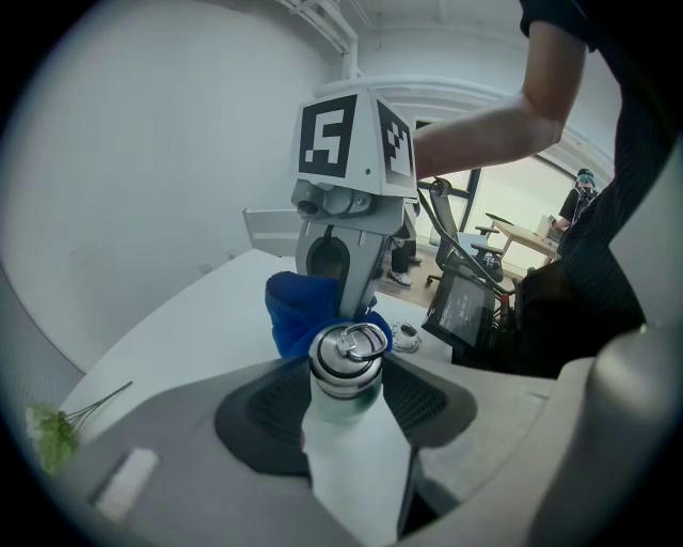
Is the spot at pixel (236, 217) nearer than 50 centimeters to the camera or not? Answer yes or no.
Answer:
No
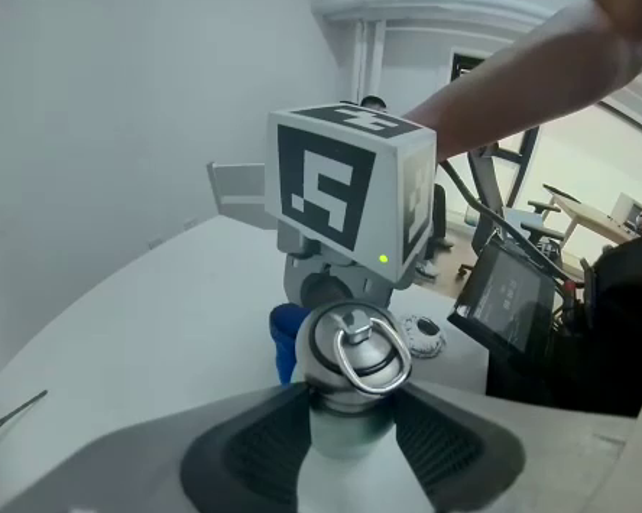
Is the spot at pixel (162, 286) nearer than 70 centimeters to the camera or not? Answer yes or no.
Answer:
Yes
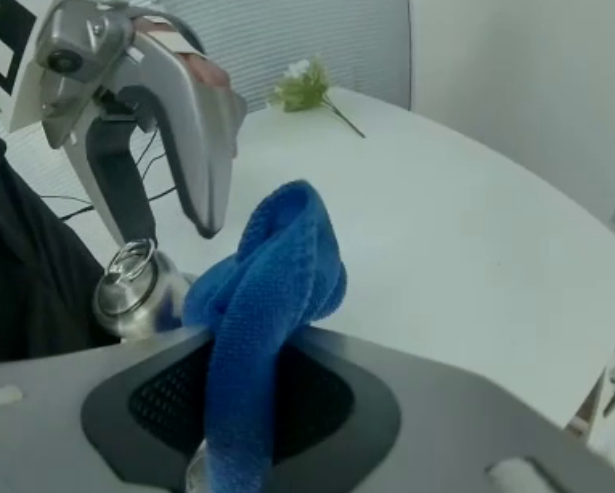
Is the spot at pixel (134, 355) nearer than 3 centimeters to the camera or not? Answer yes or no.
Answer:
No
